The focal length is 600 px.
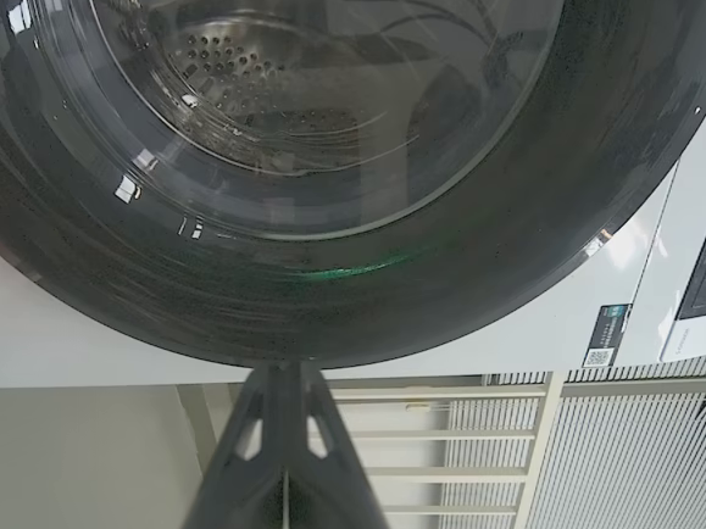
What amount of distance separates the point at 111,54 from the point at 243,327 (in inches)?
8.14

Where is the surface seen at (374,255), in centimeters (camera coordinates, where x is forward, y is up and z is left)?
(41.6, 0.6, -1.5)

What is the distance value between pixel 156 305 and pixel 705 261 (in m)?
0.409

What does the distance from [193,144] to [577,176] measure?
0.830 ft

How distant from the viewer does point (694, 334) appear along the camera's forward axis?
0.524 m

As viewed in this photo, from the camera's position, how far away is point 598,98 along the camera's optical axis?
0.360 m

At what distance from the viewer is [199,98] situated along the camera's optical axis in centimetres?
40.7

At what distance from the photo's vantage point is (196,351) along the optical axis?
428mm

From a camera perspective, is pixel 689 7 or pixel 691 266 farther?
pixel 691 266

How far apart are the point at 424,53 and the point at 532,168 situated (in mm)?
99

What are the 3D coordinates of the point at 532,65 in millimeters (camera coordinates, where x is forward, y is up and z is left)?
(369, 118, -105)

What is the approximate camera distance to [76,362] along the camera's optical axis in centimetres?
49.3

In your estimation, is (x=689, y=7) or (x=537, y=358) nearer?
(x=689, y=7)

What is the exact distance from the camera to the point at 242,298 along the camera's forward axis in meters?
0.418

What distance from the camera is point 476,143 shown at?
392mm

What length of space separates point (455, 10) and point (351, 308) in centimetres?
20.3

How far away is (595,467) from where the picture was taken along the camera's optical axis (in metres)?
2.035

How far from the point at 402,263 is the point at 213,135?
0.526 feet

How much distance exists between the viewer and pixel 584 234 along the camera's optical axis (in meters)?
0.393

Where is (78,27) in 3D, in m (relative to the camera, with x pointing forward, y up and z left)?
(0.367, 0.153, 0.176)
